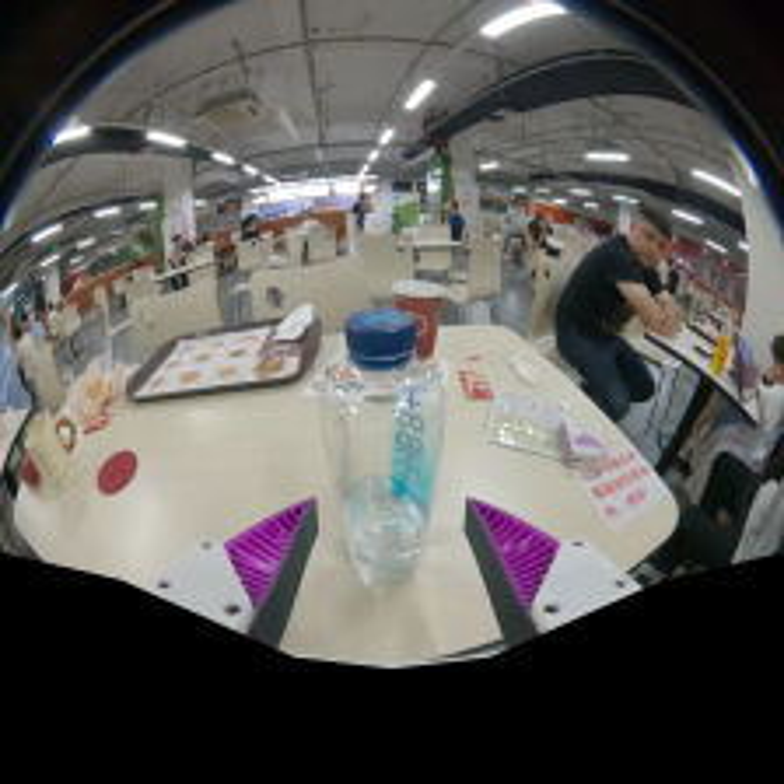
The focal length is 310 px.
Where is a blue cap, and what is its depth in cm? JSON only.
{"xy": [379, 337], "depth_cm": 12.9}
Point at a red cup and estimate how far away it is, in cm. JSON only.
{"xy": [421, 299], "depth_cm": 47.4}
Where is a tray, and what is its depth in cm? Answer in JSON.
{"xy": [309, 348], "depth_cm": 51.2}
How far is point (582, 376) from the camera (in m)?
1.052
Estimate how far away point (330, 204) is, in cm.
638.7
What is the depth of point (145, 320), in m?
0.716
